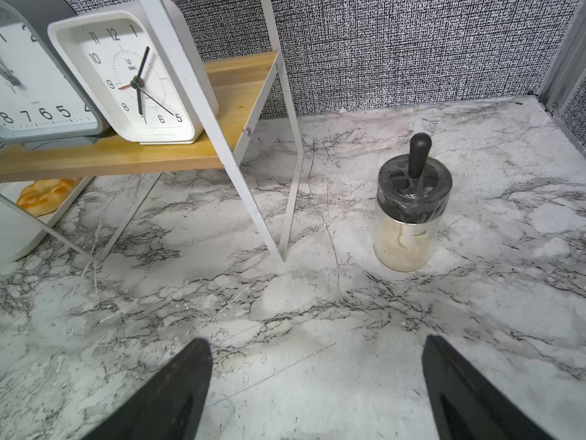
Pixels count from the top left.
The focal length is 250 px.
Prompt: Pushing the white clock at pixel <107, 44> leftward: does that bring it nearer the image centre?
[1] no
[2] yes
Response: [1] no

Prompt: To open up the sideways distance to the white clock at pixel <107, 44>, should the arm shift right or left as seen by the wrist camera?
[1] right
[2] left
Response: [1] right

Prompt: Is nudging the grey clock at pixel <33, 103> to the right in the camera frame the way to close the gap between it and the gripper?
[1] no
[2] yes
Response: [2] yes

